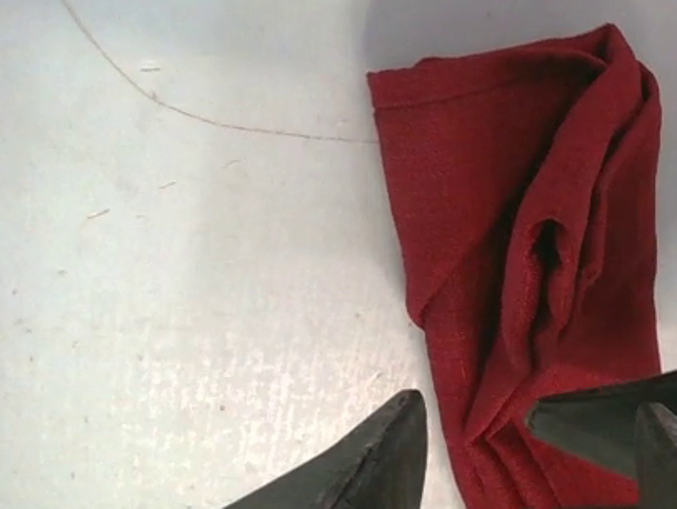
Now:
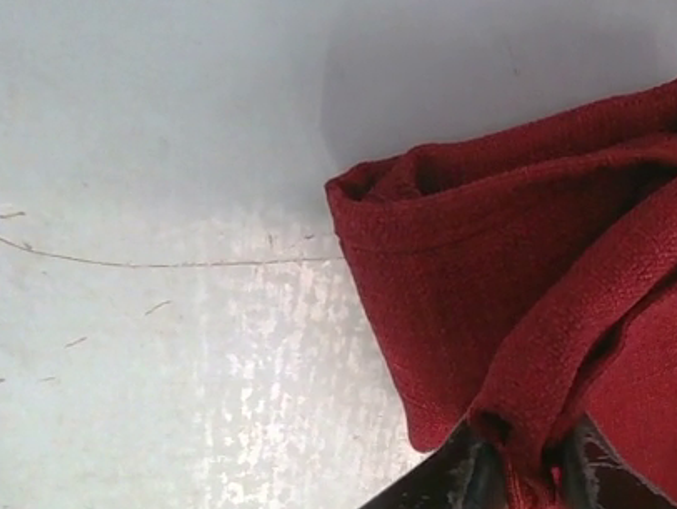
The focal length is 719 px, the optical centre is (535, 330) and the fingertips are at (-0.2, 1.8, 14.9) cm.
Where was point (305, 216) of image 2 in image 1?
[345, 103]
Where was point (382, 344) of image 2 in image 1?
[395, 199]
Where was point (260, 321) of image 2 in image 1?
[301, 189]
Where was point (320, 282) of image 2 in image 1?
[347, 161]
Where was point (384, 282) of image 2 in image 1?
[408, 131]
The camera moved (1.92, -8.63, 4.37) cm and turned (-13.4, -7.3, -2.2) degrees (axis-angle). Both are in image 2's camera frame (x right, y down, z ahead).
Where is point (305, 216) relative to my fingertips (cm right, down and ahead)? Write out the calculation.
Match in image 1: (345, 103)
Lens distortion: small
Without the rotation = (345, 103) rotated by (13.4, 7.3, 2.2) degrees = (438, -98)
Shift in y = -98 - 216 = -314 px
Pixels from centre = -98 - 330 = -428 px
Depth = (focal length × move down - pixels from centre × move ahead) / shift = (719 × (-8.63) - (-428) × 4.37) / (-314) = (-6204.97 - (-1870.36)) / (-314) = -4334.61 / (-314) = 13.8 cm
Right of the camera = (x - centre x) × depth / focal length = (305 - 535) × 13.8 / 719 = -4.4 cm
Down from the camera = (y - centre y) × depth / focal length = (216 - 330) × 13.8 / 719 = -2.2 cm
From the fingertips = (right, down, depth) - fingertips = (-4.4, -2.2, 13.8) - (-0.2, 1.8, 14.9) = (-4.2, -4.0, -1.1) cm
Between the fingers? no
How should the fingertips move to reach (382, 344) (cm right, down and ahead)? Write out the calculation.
Match in image 1: (395, 199)
Lens distortion: small
Without the rotation = (395, 199) rotated by (13.4, 7.3, 2.2) degrees = (491, 14)
Shift in y = 14 - 344 = -330 px
Pixels from centre = 14 - 330 = -316 px
Depth = (focal length × move down - pixels from centre × move ahead) / shift = (719 × (-8.63) - (-316) × 4.37) / (-330) = (-6204.97 - (-1380.92)) / (-330) = -4824.05 / (-330) = 14.6 cm
Right of the camera = (x - centre x) × depth / focal length = (382 - 535) × 14.6 / 719 = -3.1 cm
Down from the camera = (y - centre y) × depth / focal length = (344 - 330) × 14.6 / 719 = 0.3 cm
From the fingertips = (right, down, depth) - fingertips = (-3.1, 0.3, 14.6) - (-0.2, 1.8, 14.9) = (-2.9, -1.5, -0.3) cm
Between the fingers? maybe
